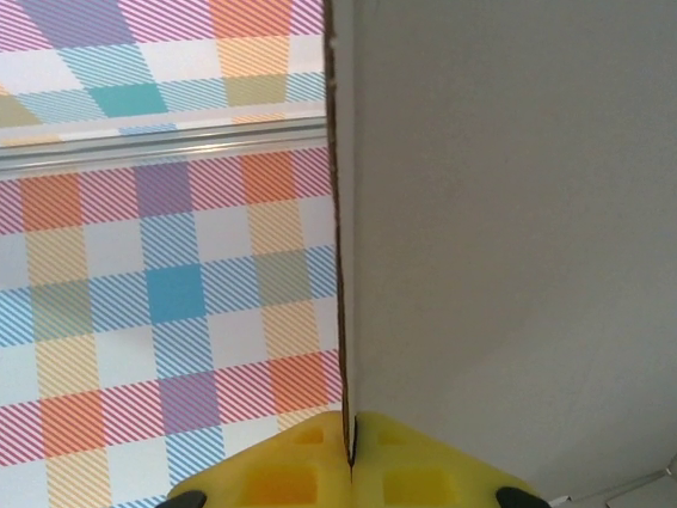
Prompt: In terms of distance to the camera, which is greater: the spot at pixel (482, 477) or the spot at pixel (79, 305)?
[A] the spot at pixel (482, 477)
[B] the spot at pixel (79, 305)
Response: B

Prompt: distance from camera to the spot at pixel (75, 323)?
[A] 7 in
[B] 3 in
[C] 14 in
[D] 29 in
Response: D

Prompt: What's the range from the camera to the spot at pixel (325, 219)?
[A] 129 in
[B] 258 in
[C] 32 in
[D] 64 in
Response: C

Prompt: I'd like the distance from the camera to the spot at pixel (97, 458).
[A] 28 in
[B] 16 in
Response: A

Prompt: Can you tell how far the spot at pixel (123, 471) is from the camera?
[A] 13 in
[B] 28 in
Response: B

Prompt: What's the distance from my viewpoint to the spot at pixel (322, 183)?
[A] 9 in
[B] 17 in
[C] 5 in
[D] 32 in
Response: D

